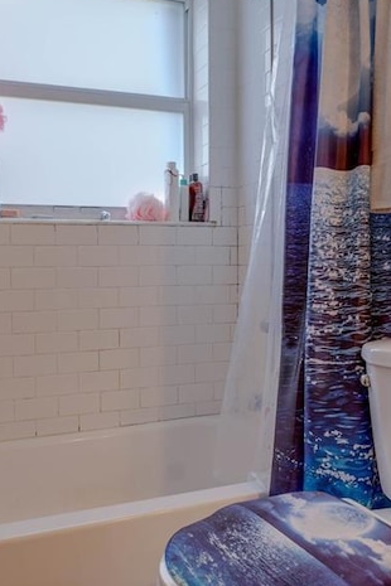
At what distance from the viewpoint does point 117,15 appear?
94.9 inches

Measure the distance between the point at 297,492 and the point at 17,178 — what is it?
5.10ft

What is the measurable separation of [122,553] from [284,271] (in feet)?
2.77

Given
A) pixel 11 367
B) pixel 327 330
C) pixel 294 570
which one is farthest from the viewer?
pixel 11 367

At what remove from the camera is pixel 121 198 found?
240 centimetres

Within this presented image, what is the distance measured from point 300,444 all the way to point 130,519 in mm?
496

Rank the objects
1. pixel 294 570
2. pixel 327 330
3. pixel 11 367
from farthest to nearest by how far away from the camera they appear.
1. pixel 11 367
2. pixel 327 330
3. pixel 294 570

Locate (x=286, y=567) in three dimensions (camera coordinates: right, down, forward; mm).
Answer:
(157, 477, 1019)

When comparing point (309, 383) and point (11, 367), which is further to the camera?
point (11, 367)

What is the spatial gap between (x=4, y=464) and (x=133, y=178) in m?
1.23

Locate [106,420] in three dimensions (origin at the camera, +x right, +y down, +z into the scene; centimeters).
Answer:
(-35, 49, 224)

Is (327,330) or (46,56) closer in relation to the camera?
(327,330)

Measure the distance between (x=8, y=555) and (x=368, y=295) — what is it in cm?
109

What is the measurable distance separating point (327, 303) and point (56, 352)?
1.10 m

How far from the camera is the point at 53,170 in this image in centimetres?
229

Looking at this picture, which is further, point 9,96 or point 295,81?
point 9,96

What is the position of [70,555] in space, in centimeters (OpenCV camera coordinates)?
(-31, 64, 140)

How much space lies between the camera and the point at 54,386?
2156 millimetres

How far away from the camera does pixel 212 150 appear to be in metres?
2.38

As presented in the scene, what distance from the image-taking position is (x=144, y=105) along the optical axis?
243 centimetres

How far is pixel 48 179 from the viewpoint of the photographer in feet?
7.50

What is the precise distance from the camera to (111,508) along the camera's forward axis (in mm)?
1488

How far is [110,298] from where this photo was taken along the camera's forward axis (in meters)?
2.22
